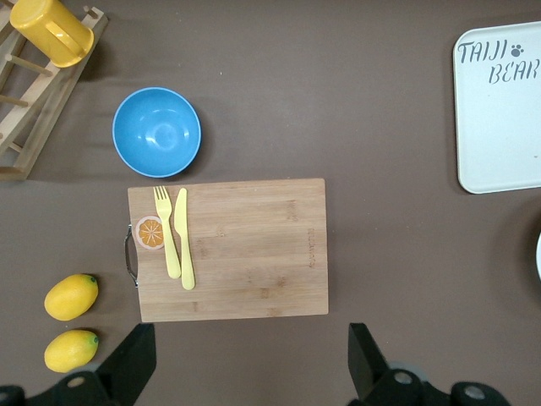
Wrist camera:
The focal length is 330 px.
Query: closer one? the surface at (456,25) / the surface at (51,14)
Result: surface at (51,14)
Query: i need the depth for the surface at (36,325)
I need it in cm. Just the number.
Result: 58
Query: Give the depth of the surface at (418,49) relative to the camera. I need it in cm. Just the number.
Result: 53
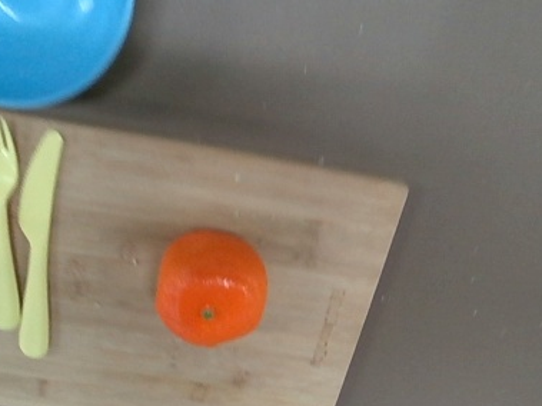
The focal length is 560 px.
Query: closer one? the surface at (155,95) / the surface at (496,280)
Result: surface at (155,95)
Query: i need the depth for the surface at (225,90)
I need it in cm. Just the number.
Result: 36
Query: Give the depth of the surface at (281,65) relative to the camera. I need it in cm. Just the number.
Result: 36
